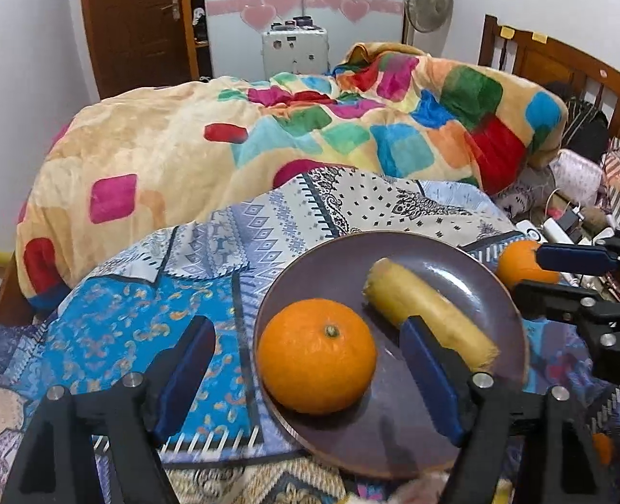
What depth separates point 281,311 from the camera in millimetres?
158

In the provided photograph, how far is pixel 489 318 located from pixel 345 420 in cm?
13.2

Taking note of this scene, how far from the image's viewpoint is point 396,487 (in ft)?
0.424

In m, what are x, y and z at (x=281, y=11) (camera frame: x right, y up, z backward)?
(-0.177, 1.487, -1.389)

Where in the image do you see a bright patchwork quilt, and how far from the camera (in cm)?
(308, 139), 50.1 cm

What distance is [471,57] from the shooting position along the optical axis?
1260mm

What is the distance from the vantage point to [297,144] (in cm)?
44.8

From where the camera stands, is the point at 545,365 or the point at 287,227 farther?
the point at 287,227

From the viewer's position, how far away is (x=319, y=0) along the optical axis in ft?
4.517

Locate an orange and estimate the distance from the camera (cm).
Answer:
(317,356), 13.7 cm

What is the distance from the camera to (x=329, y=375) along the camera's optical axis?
0.134 m

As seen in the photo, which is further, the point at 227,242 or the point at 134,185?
the point at 134,185

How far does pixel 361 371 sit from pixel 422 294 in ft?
0.236

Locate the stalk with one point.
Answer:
(428, 317)

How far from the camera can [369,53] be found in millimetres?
832

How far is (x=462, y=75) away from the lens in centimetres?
53.6

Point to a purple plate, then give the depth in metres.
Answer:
(452, 269), 0.229 metres

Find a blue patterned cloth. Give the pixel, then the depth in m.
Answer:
(139, 327), 0.207 m

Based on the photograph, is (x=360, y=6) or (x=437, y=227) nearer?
(x=437, y=227)

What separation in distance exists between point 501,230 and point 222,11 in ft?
6.273

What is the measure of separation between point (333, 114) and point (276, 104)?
0.750 ft

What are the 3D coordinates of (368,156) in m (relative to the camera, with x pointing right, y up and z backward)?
(0.097, 0.156, -0.464)
